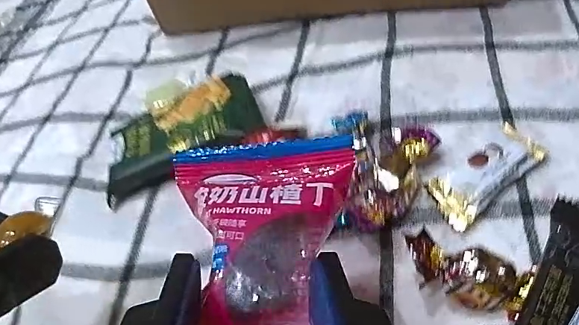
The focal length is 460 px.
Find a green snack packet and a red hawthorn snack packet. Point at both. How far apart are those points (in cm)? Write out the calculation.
Green snack packet: pixel (216, 111), depth ≈ 23.2 cm
Red hawthorn snack packet: pixel (270, 202), depth ≈ 13.1 cm
Offset in the image plane ≈ 4.0 cm
Depth offset = 23.2 − 13.1 = 10.1 cm
Straight-line distance = √(offset in the image plane² + depth offset²) = √(4.0² + 10.1²) = 10.9 cm
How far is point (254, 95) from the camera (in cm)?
24.7
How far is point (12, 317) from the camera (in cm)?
20.5
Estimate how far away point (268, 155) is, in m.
0.142
